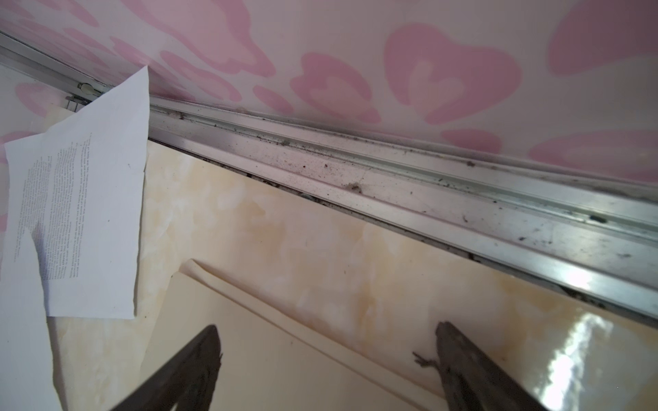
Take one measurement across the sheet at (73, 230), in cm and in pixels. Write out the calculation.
Real size ≈ 21.1 cm
Edges: (71, 316), (77, 112)
Apparent size = √((77 - 71)² + (316 - 112)²) = 204 px
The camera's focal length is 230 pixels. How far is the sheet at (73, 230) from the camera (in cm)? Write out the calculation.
Depth = focal length · real size / apparent size = 230 · 21.1 / 204 = 23.8 cm
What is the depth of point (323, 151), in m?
0.190
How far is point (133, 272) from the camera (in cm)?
18.9
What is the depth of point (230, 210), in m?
0.156
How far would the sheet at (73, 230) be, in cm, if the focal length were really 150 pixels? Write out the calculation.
Depth = focal length · real size / apparent size = 150 · 21.1 / 204 = 15.5 cm
